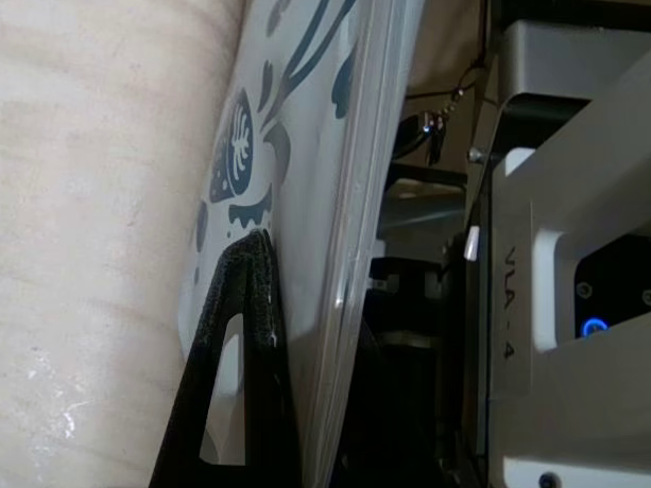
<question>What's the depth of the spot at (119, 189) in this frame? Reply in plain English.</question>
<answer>Estimated at 10.4 inches.</answer>
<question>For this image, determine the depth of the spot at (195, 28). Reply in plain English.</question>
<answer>About 11.6 inches from the camera.</answer>
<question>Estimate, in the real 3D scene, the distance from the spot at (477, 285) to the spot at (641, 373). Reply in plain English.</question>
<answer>Close to 6.1 inches.</answer>
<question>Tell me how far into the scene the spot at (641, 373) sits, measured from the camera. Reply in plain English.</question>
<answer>About 10.4 inches from the camera.</answer>
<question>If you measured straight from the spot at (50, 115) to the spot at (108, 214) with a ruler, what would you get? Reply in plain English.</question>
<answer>Roughly 1.9 inches.</answer>
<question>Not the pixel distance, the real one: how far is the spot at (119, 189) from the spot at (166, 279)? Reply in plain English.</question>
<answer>Roughly 1.6 inches.</answer>
